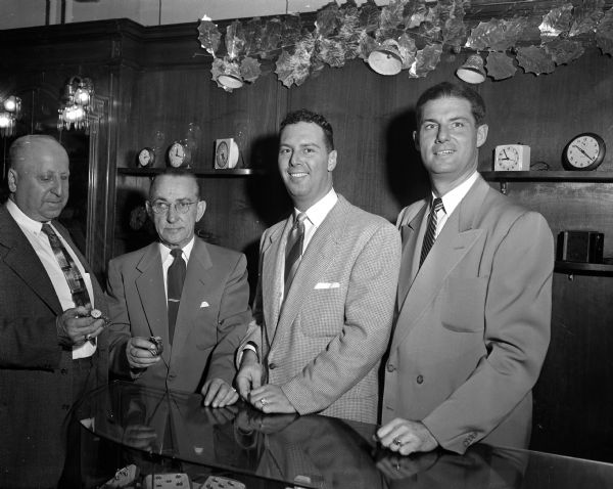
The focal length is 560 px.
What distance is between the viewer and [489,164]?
328cm

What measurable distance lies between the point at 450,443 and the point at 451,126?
50.4 inches

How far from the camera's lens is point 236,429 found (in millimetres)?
1347

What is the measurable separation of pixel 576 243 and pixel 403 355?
60.6 inches

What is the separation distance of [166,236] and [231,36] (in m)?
1.75

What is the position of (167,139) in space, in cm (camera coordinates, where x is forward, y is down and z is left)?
(408, -77, 102)

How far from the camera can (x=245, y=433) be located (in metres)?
1.32

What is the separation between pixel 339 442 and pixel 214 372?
3.46 ft

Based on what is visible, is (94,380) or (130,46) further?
(130,46)

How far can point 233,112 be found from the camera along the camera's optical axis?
3.90 m

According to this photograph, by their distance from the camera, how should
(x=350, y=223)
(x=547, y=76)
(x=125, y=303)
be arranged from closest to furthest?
(x=350, y=223)
(x=125, y=303)
(x=547, y=76)

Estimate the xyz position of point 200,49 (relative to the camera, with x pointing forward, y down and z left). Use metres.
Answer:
(3.89, -1.36, 0.74)

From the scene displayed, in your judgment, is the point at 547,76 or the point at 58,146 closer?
the point at 58,146

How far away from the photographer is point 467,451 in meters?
1.26

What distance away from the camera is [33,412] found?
7.05 feet

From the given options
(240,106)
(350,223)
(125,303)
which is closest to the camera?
(350,223)

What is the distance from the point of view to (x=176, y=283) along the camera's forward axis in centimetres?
251

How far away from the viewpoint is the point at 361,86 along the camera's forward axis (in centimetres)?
356

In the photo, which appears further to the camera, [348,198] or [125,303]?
[348,198]

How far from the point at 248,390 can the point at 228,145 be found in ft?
7.26

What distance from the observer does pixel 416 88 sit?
343 centimetres

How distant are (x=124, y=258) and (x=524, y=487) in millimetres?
2015

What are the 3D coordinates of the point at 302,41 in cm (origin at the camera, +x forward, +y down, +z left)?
(356, -130, 2)
